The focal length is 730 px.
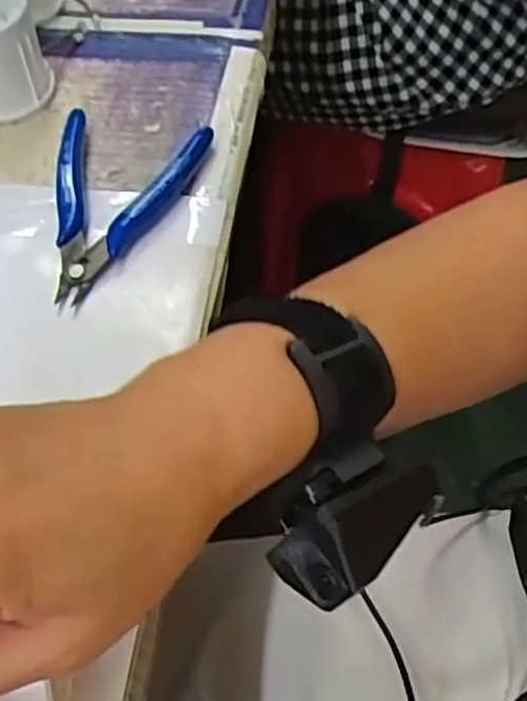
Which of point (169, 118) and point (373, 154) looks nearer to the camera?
point (169, 118)

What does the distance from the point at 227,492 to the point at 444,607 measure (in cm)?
24.3

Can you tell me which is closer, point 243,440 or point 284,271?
point 243,440

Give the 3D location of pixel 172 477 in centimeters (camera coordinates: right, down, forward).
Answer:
(-2.4, 3.3, 18.8)

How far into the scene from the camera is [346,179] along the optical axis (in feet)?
2.845

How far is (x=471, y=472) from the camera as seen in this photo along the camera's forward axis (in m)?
0.503

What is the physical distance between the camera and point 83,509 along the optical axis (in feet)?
0.564

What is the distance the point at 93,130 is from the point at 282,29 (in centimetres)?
36.2

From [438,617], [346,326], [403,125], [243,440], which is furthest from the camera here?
[403,125]

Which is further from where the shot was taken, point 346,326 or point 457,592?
point 457,592

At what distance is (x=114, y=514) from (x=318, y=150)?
72.8 cm

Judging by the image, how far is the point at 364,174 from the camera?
2.838 ft

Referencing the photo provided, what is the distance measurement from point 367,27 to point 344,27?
0.81 inches

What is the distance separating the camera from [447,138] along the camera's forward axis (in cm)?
78.6

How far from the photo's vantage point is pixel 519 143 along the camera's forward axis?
76.0cm

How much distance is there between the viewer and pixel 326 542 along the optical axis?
22.1cm

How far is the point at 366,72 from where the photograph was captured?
699 mm

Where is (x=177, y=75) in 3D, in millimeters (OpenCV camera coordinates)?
(-50, -155, 427)

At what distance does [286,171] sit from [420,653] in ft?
1.993

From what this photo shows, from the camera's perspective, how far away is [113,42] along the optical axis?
450 millimetres

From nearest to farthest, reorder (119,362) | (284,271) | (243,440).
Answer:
(243,440) < (119,362) < (284,271)

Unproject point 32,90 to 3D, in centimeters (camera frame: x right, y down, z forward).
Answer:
(-12.8, -14.3, 41.0)
